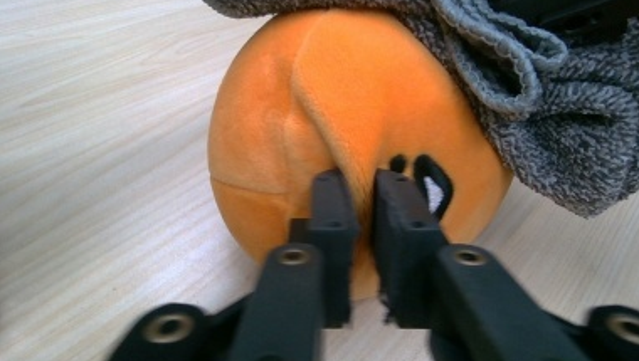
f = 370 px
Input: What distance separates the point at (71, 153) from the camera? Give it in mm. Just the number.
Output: 199
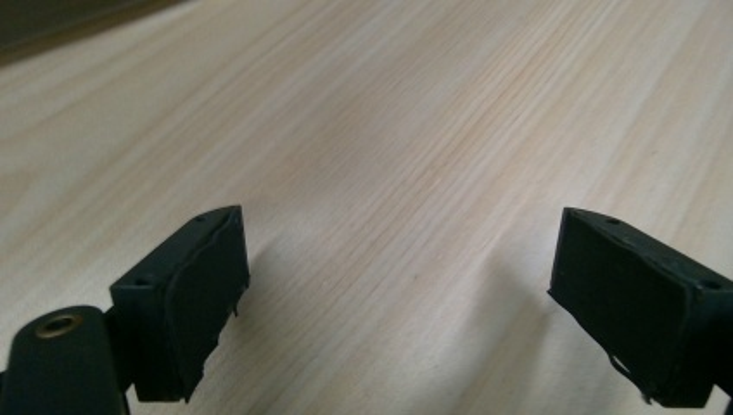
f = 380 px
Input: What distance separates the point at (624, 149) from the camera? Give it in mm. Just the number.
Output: 128
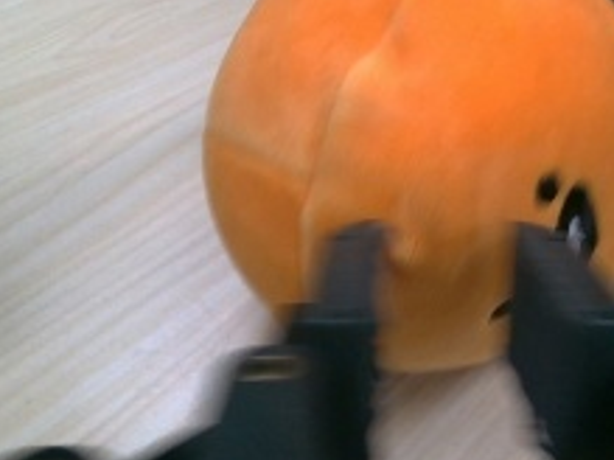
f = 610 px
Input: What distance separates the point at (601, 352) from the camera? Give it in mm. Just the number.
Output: 69
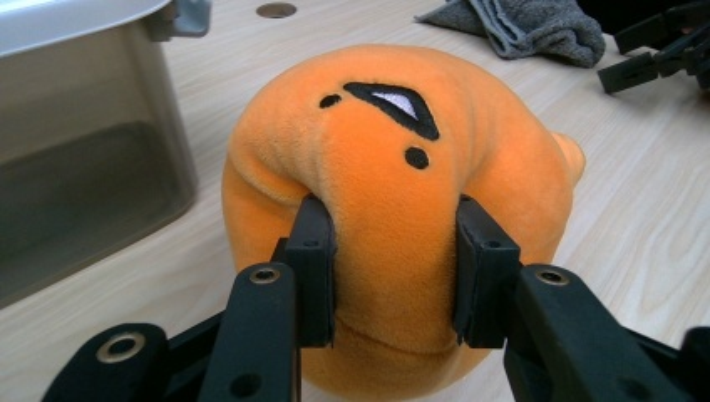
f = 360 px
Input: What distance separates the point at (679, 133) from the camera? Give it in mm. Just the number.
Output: 301
